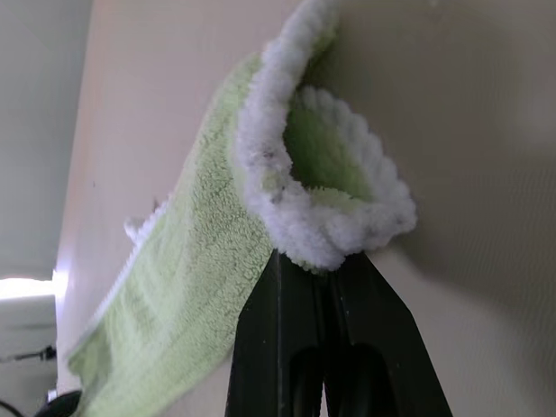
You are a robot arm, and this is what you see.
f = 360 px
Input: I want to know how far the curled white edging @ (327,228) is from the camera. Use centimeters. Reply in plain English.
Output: That's 6.9 cm.
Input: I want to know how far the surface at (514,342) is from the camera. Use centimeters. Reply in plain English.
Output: That's 7.9 cm.
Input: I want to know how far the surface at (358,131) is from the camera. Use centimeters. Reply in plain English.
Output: That's 9.1 cm.
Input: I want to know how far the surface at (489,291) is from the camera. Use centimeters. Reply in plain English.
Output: That's 8.2 cm.
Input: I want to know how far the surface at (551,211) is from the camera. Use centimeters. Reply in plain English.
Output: That's 7.4 cm.
